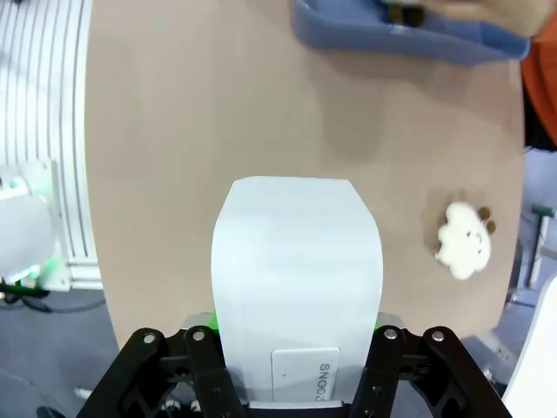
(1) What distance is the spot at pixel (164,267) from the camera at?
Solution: About 35.6 cm
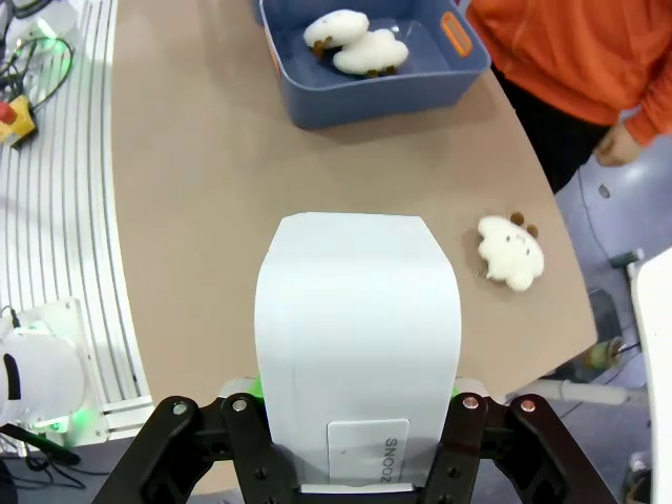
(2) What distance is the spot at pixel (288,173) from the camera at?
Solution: About 46.1 cm
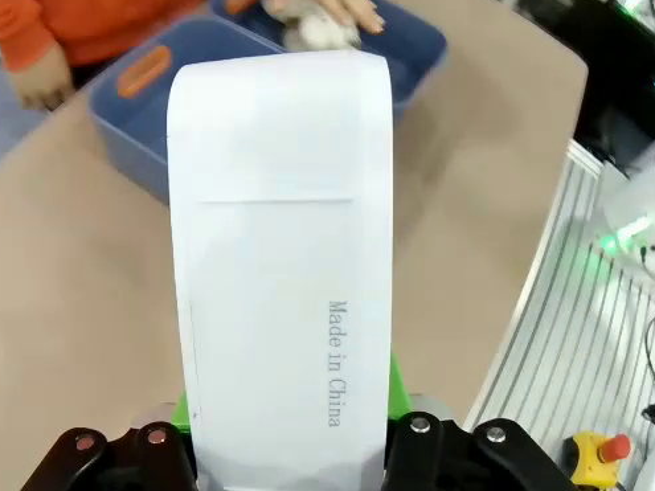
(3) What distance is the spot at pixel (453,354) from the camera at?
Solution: About 50.3 cm
